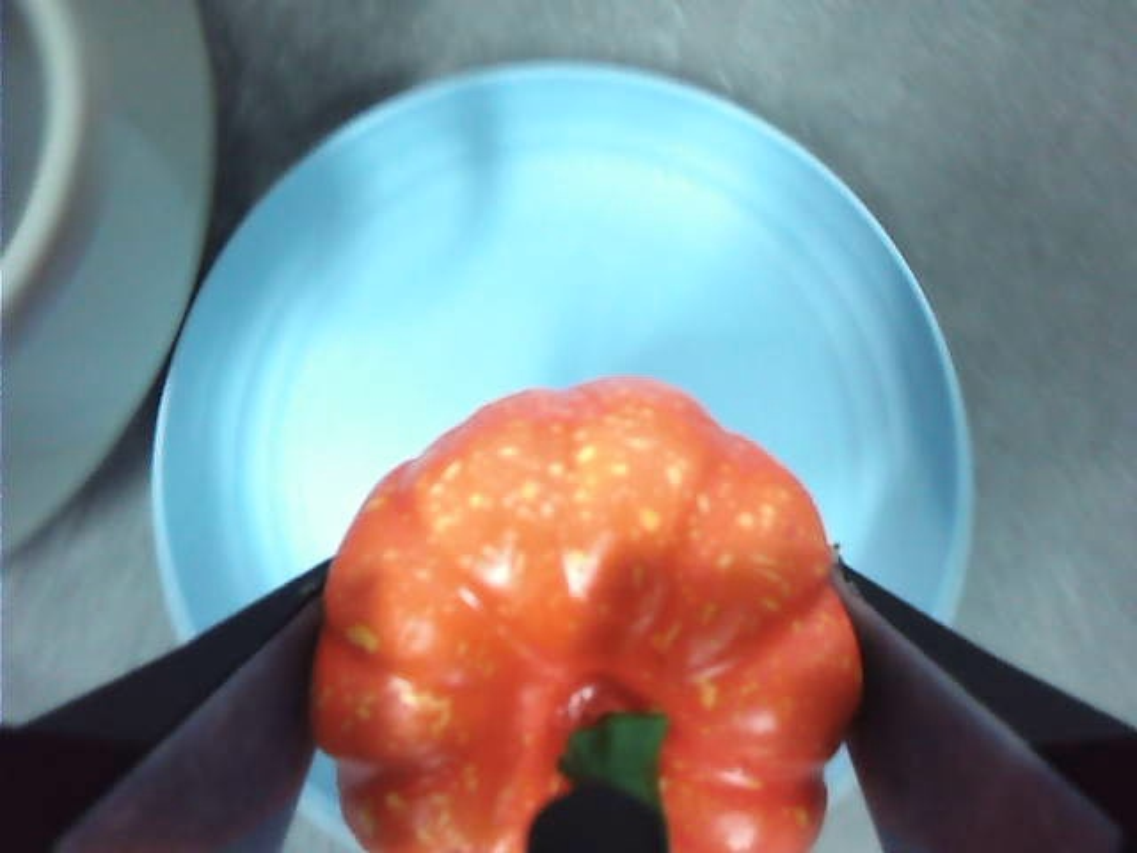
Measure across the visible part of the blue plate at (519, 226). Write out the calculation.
Physical span ~ 19.2 cm
Opposite edges: (177, 354), (942, 337)
Span in the image = sqrt((942 - 177)**2 + (354 - 337)**2) = 765 px
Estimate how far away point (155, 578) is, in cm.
22.9
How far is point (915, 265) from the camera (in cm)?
22.6
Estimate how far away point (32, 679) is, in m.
0.229
